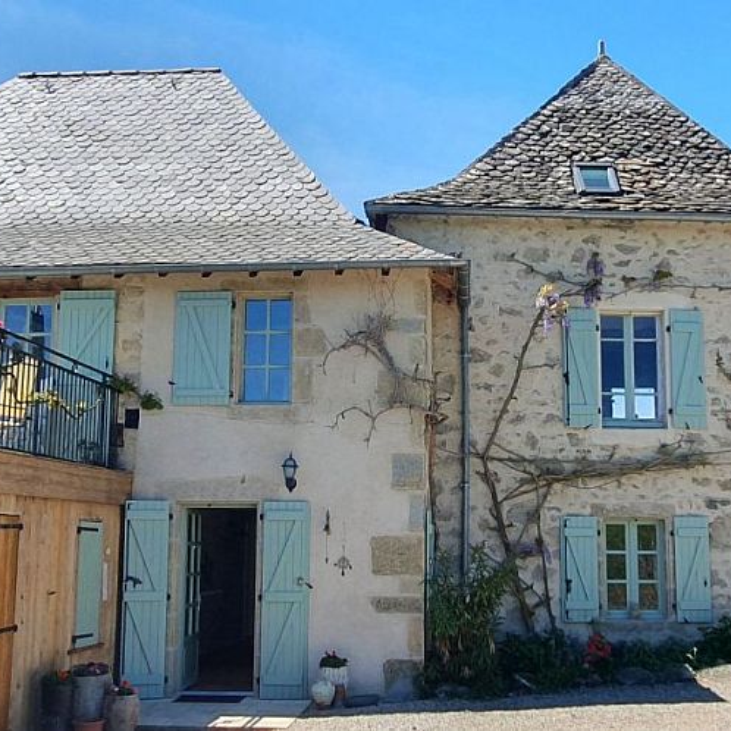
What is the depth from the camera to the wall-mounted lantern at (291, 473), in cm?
939.8
